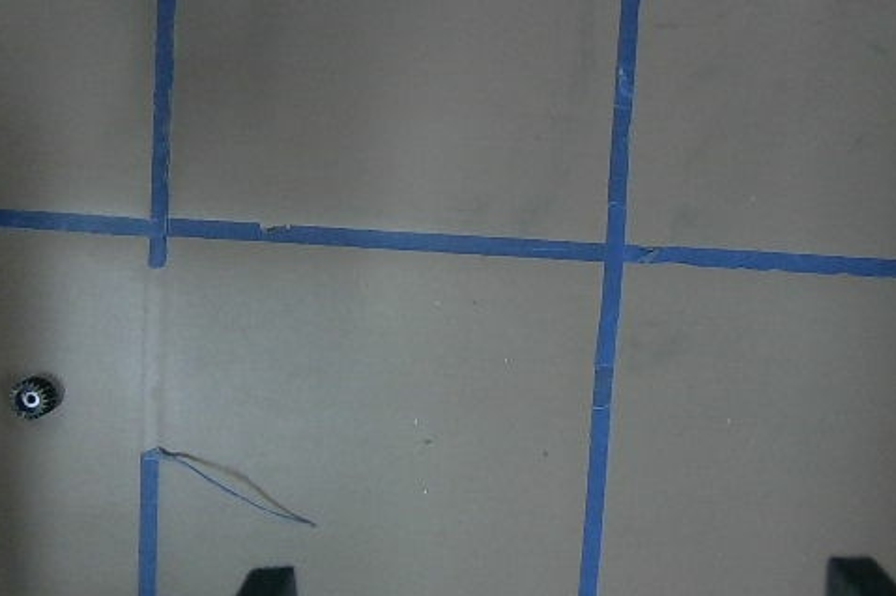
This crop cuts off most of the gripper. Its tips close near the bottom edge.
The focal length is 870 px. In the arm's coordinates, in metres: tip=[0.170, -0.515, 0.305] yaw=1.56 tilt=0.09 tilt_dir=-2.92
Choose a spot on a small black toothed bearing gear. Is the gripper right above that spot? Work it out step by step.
Small black toothed bearing gear: pixel (36, 395)
Spot straight below the gripper: (528, 360)
Error right in the picture ≈ -0.266 m
Error up in the picture ≈ -0.013 m
Picture right, in the arm's axes = (cos(yaw), sin(yaw)) = (cos(1.56), sin(1.56)) = (0.011, 1.000)
Picture up, in the arm's axes = (-sin(yaw), cos(yaw)) = (-1.000, 0.011)
Move = error right × picture right + error up × picture up = -0.266 × (0.011, 1.000) + (-0.013) × (-1.000, 0.011) = (0.010, -0.266) m
Goal = tip + move = (0.170, -0.515) + (0.010, -0.266) = (0.180, -0.781) m
Length of the move = √(0.010² + (-0.266)²) = 0.266 m
Lined up (within 0.02 m)? 0.266 ≥ 0.02, so no
